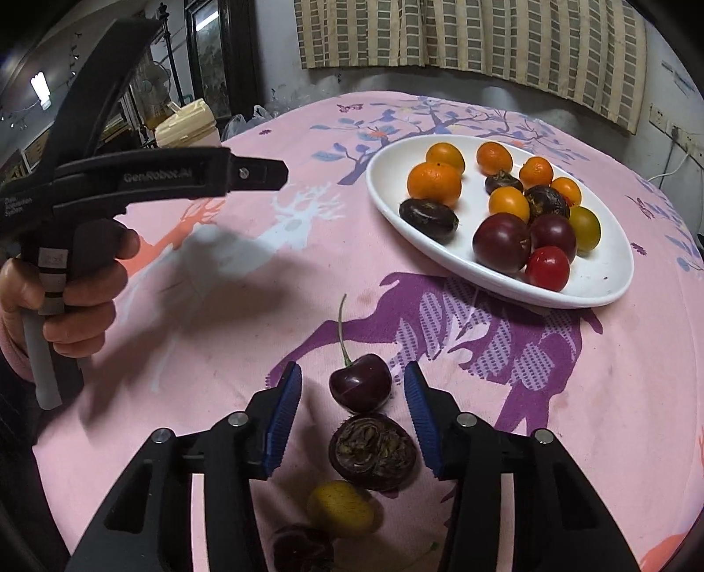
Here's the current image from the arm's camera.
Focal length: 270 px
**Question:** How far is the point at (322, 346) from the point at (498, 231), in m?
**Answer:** 0.124 meters

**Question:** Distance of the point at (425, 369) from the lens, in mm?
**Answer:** 138 millimeters

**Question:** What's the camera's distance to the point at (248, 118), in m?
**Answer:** 1.214 meters

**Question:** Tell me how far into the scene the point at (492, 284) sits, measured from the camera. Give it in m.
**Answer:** 0.133 meters

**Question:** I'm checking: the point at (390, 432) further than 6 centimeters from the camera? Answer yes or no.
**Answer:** yes

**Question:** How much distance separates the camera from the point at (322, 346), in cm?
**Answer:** 15.1 centimeters

